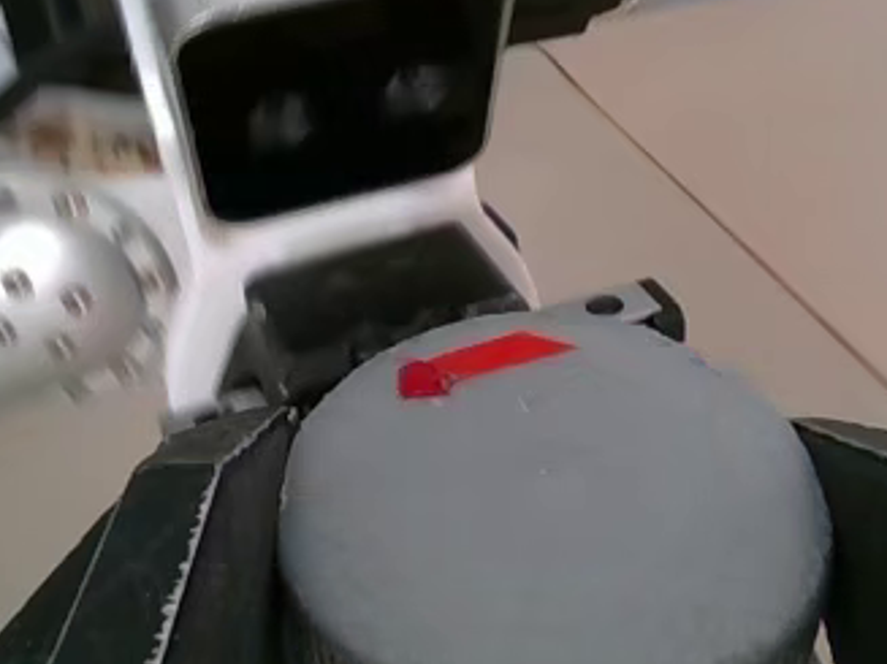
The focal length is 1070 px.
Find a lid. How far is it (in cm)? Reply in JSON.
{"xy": [546, 524], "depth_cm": 8.7}
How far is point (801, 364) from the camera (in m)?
0.426
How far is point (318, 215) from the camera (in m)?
0.151
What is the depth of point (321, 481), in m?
0.092
